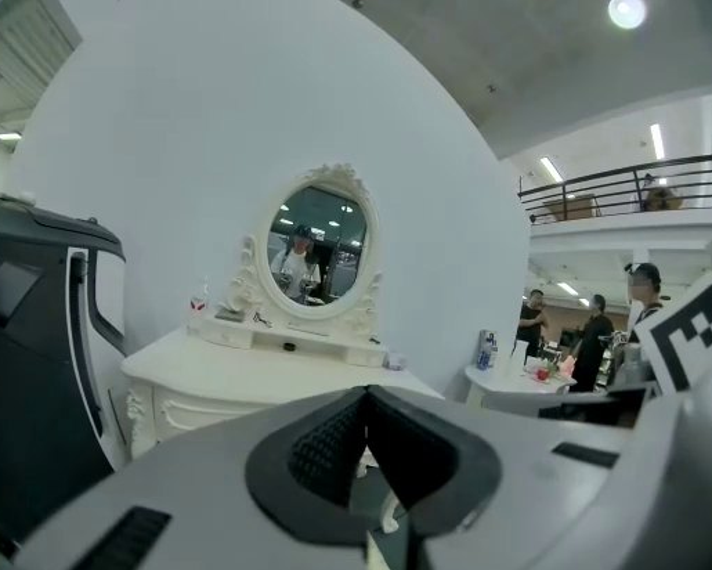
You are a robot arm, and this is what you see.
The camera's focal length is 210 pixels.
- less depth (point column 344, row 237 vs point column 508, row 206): point column 344, row 237
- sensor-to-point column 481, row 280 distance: 119.8 cm
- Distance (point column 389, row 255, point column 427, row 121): 78.0 cm
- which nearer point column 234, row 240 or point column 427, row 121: point column 234, row 240
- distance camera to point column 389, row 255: 89.8 cm
